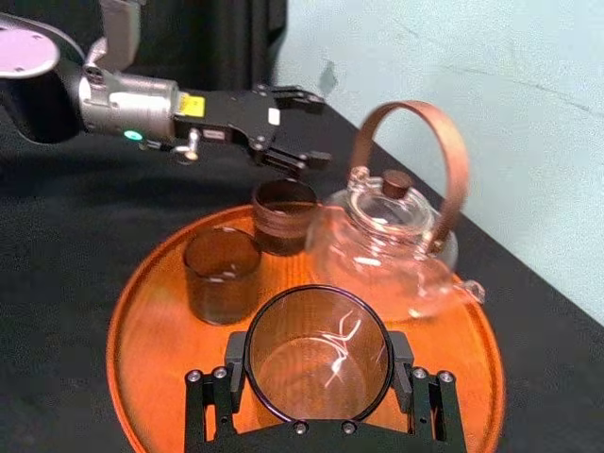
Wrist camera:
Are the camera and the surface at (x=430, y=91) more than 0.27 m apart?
yes
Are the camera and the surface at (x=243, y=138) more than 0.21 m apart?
yes
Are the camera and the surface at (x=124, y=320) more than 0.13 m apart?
yes
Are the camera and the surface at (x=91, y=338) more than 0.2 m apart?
yes
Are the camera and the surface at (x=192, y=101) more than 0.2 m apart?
yes
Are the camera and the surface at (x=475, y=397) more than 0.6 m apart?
no
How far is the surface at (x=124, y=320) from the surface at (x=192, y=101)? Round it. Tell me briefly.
About 0.21 m apart.
